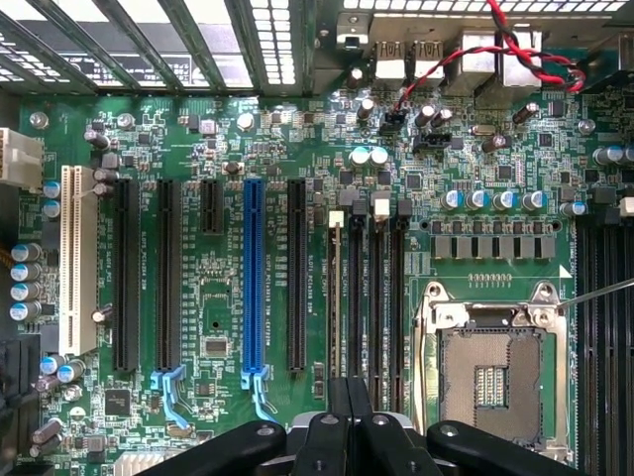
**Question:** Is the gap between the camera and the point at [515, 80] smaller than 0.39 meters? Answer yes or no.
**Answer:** yes

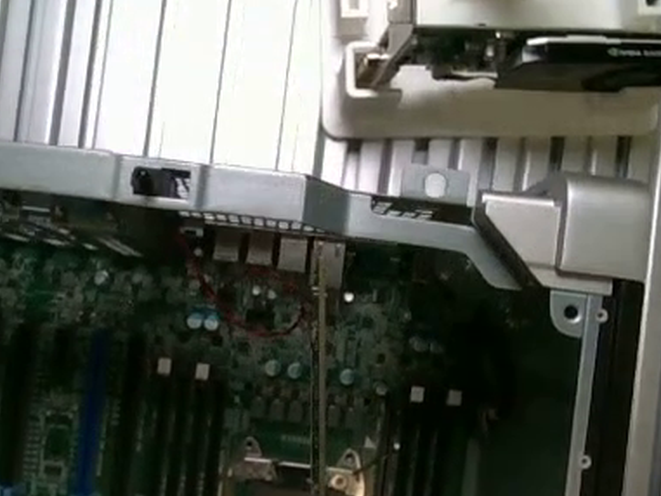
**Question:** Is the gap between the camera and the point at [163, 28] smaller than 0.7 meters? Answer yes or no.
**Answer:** yes

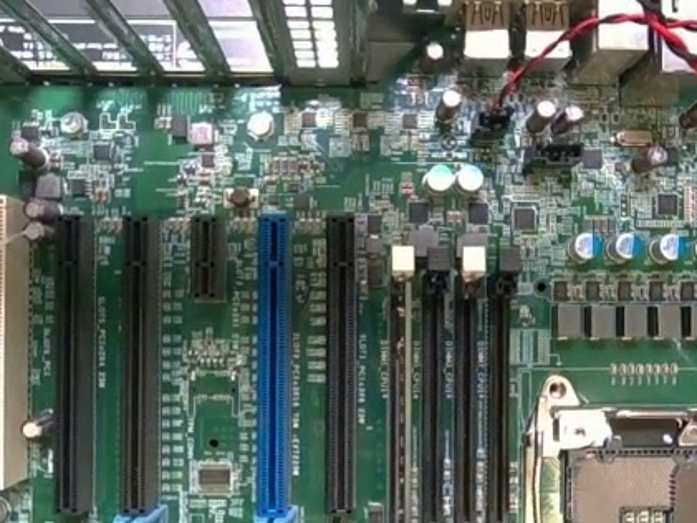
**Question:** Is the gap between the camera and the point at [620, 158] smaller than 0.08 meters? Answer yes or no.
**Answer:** no

